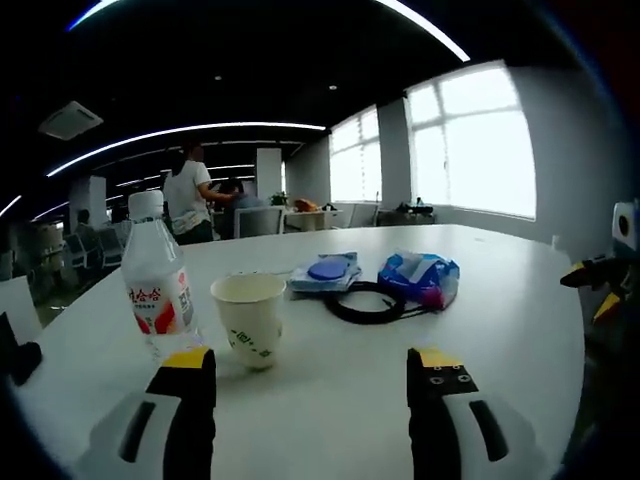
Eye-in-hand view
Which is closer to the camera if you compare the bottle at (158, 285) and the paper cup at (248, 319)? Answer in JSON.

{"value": "bottle"}

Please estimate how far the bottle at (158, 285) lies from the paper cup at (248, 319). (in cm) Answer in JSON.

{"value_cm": 8.0}

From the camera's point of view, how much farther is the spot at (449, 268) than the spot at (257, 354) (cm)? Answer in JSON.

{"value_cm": 13.9}

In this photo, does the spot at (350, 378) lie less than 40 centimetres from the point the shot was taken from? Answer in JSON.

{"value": true}

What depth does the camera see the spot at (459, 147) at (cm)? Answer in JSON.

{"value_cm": 204.3}

